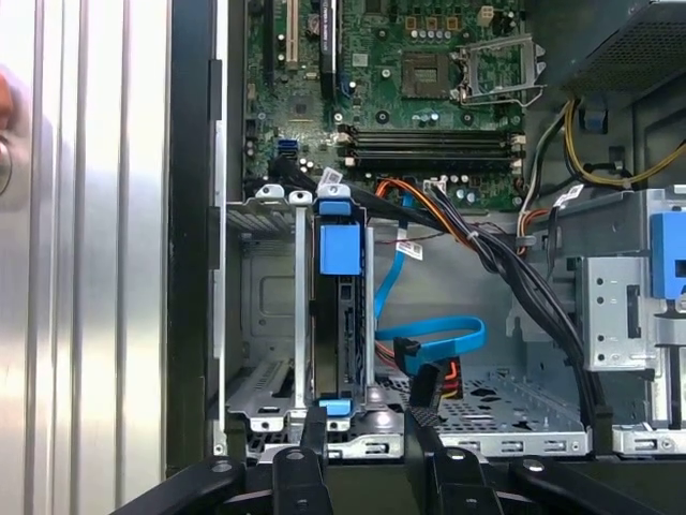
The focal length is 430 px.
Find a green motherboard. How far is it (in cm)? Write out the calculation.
Location: (419, 64)
Edge pixels: (247, 105), (519, 105)
Apparent size = 519 - 247 = 272 px
Physical size ≈ 23.9 cm
Distance = focal length · physical size / apparent size = 430 · 23.9 / 272 = 37.8 cm
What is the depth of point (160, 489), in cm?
9.5
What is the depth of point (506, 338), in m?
0.385
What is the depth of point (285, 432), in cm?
22.2
